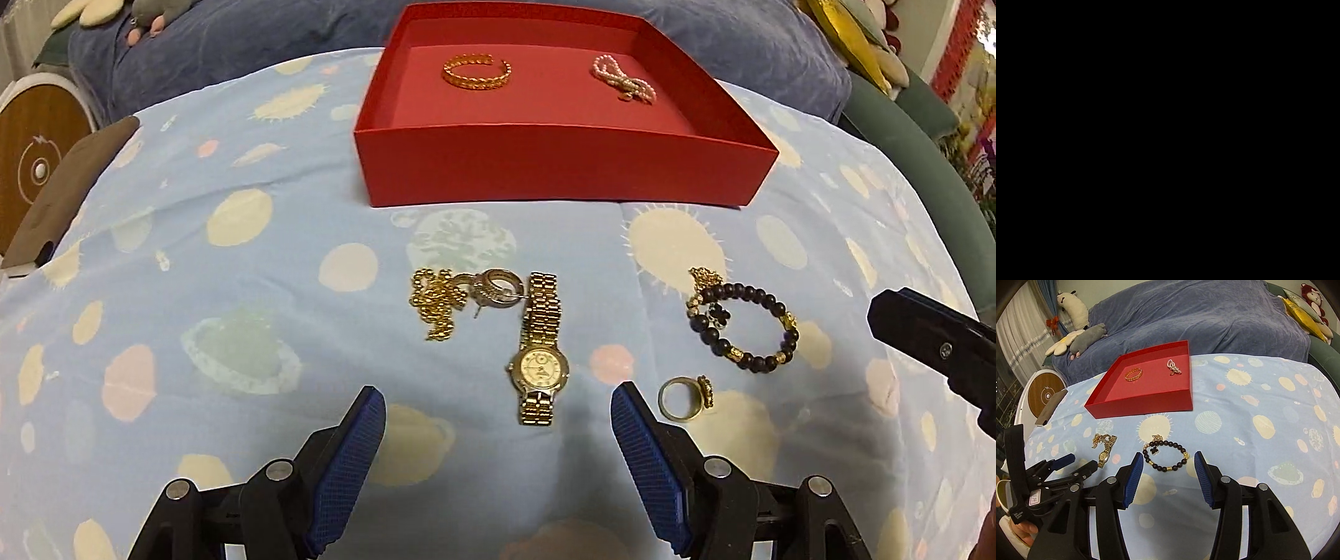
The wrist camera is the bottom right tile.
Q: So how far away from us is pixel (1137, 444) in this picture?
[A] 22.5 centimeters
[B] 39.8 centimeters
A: A
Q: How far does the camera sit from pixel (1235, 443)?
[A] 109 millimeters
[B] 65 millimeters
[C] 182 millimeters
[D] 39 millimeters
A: C
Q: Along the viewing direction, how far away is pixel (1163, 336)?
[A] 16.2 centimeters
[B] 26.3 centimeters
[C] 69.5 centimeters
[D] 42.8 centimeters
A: C
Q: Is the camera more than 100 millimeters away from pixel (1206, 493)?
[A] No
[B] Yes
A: A
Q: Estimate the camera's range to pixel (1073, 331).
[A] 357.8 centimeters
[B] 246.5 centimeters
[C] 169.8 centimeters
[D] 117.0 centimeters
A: D
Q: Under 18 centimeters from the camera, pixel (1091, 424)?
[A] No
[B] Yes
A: A
